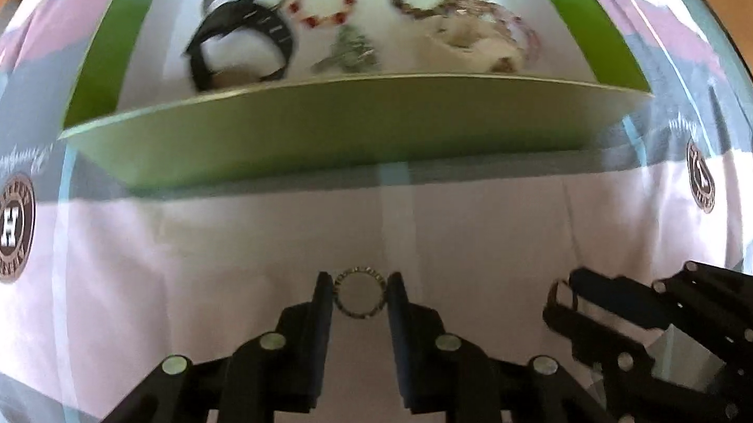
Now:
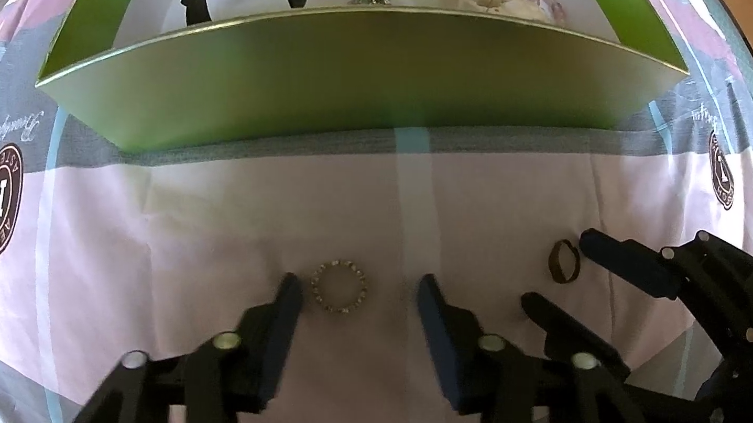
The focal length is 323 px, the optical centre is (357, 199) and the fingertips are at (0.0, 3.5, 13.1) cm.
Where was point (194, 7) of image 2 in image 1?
[195, 58]
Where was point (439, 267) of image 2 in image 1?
[419, 285]
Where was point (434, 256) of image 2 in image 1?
[415, 277]
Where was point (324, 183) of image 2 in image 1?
[317, 216]
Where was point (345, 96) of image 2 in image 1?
[332, 143]
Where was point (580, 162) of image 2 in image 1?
[551, 184]
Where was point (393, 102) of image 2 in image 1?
[377, 144]
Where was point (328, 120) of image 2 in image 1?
[319, 161]
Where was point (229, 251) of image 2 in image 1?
[235, 277]
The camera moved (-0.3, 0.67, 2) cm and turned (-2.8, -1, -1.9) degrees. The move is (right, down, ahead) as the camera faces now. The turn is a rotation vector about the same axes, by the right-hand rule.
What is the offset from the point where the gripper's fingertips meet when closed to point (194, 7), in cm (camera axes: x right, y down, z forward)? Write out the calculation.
In image 1: (195, 58)
Lens distortion: too large to triangulate
Depth by eye ~ 11.1 cm
Right of the camera ~ -7.3 cm
Down from the camera ~ -8.6 cm
Offset = (right, down, depth) - fingertips = (-7.3, -8.6, 11.1) - (0.0, 3.5, 13.1) = (-7.3, -12.1, -2.0) cm
Is that point where the fingertips would close? no
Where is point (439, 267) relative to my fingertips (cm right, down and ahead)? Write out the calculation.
In image 1: (419, 285)
Lens distortion: small
With the camera's turn undone = (419, 285) rotated by (2.8, 1, 1.9) degrees = (421, 271)
Shift in x = 421 - 439 = -18 px
Pixels from centre = 421 - 357 = 64 px
Depth = (focal length * move right - pixels from centre * move ahead) / shift = (323 * (-0.3) - 64 * 2) / (-18) = (-96.9 - 128) / (-18) = -224.9 / (-18) = 12.5 cm
Right of the camera = (x - centre x) * depth / focal length = (439 - 357) * 12.5 / 323 = 3.2 cm
Down from the camera = (y - centre y) * depth / focal length = (267 - 199) * 12.5 / 323 = 2.6 cm
Offset = (right, down, depth) - fingertips = (3.2, 2.6, 12.5) - (0.0, 3.5, 13.1) = (3.2, -0.9, -0.6) cm
Is that point where the fingertips would close? maybe
